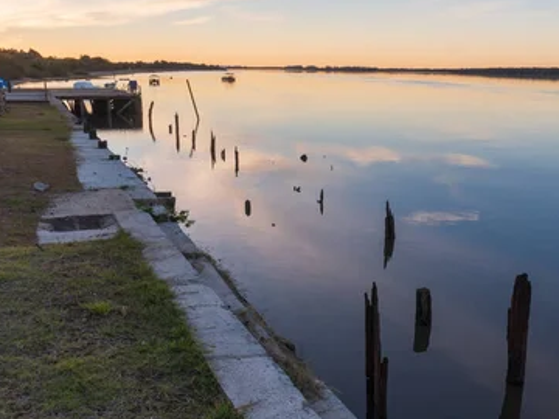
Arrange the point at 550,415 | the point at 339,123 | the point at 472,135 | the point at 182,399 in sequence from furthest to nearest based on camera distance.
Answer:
the point at 339,123 → the point at 472,135 → the point at 550,415 → the point at 182,399

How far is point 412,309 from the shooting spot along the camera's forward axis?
13696 millimetres

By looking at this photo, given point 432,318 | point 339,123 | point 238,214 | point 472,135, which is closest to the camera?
point 432,318

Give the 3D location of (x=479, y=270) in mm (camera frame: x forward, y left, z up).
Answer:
(16288, -5596, -1720)

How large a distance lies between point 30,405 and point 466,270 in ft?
45.2

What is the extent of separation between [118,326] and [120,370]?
0.91 metres

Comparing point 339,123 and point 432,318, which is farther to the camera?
point 339,123

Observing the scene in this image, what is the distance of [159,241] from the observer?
29.6 feet

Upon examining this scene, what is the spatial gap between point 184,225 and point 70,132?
383 inches

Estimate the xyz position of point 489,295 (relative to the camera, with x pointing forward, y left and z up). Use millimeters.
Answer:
(14519, -5273, -2159)

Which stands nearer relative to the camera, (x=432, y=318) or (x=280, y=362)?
(x=280, y=362)

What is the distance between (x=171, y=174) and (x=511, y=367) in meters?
26.0

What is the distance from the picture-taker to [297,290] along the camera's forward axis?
14.5m

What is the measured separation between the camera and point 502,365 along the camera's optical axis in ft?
35.4

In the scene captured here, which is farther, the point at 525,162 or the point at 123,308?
the point at 525,162

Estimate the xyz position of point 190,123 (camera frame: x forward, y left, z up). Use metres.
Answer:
(65.11, 9.51, 9.23)

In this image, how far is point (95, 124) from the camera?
59.6 m

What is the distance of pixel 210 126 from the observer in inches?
2462

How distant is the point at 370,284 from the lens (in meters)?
15.1

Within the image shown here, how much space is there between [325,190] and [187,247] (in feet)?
60.4

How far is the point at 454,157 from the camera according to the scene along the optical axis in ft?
128

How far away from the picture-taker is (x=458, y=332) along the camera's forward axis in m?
12.3

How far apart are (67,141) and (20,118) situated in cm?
1109
